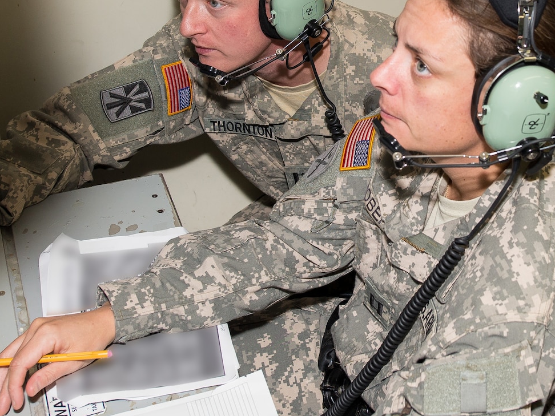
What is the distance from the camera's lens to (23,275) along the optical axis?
1.15 m

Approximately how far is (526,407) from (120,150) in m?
0.96

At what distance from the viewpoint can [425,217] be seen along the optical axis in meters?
1.12

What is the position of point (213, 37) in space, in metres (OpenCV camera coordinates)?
(-0.13, -0.34, 1.40)

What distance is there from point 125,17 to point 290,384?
100cm

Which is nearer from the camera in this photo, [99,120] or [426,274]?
[426,274]

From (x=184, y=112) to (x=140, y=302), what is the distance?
2.01 feet

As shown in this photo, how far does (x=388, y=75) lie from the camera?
3.37 feet

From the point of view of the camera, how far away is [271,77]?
62.1 inches

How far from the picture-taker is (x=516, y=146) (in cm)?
90

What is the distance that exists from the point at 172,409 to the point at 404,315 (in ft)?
1.22

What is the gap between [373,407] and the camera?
3.83 feet

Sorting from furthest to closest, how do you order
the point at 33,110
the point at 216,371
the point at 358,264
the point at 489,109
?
the point at 33,110 → the point at 358,264 → the point at 216,371 → the point at 489,109

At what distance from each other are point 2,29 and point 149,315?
3.03ft

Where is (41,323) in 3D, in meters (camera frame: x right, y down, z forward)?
(-0.35, 0.17, 1.00)

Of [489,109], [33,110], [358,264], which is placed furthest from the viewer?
[33,110]

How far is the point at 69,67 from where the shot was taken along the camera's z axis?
5.77 feet

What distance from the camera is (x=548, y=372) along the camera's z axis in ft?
2.91

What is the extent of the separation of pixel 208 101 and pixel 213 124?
0.18 ft

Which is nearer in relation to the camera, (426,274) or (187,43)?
(426,274)

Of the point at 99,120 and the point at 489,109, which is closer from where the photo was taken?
the point at 489,109

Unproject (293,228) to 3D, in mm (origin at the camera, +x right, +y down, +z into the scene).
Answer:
(26, 36, 1248)

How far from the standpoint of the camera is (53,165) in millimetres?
1347
